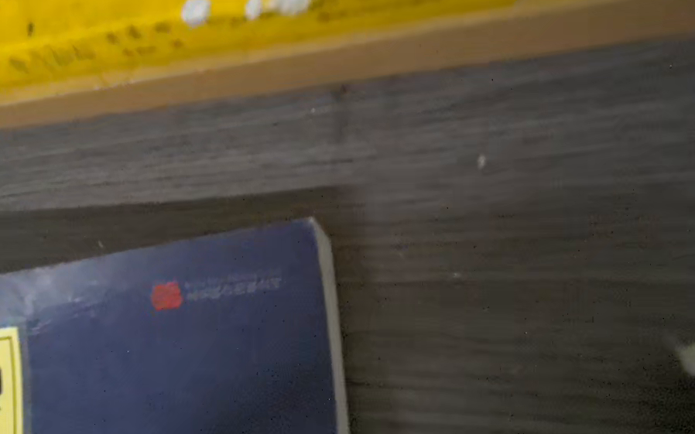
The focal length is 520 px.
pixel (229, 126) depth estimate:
14.0 centimetres
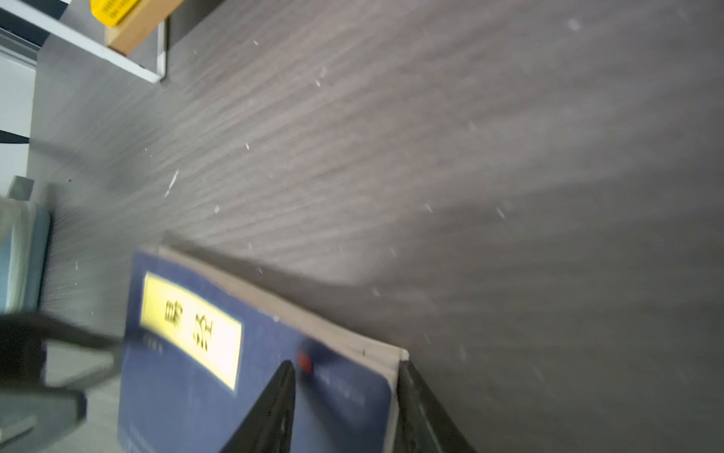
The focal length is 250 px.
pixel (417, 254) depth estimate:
9.9 centimetres
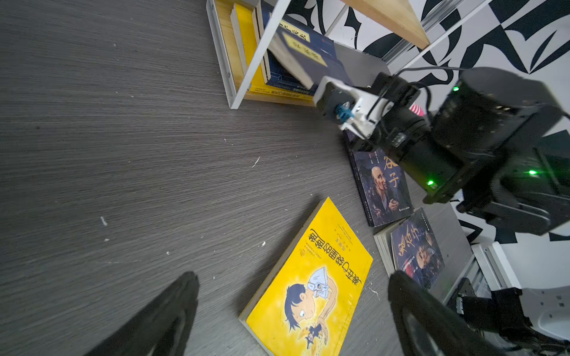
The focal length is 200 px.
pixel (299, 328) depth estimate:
25.5 centimetres
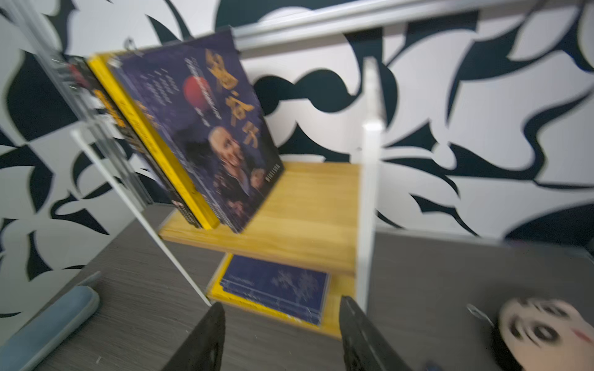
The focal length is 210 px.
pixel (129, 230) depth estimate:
64.8 centimetres
